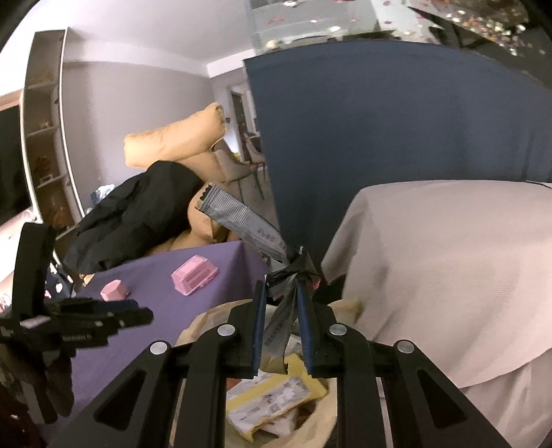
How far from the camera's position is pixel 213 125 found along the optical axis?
1.057 m

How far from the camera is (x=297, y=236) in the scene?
0.446 m

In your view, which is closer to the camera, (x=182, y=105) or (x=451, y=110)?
(x=451, y=110)

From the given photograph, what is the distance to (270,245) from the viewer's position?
121mm

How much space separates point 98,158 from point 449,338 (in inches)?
110.87

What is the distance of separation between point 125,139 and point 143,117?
74.07 inches

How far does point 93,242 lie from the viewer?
2.042 feet

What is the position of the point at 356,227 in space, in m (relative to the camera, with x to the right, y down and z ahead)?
(0.144, 0.006, 0.377)

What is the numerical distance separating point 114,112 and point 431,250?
121.45 inches

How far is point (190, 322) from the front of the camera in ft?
0.972

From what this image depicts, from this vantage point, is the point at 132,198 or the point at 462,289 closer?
the point at 462,289

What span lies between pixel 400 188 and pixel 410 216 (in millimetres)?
99

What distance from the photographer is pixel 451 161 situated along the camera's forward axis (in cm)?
30.0

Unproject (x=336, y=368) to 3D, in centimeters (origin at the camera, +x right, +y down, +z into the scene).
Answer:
(2.1, 4.9, 6.2)

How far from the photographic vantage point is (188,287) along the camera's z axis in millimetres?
366

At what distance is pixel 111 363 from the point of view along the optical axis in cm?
21.9

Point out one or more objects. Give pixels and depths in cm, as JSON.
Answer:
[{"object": "grey wrapper", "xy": [240, 221], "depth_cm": 11.2}, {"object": "open bag", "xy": [204, 322], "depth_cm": 24.8}]

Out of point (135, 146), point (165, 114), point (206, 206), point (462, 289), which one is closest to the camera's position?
point (206, 206)
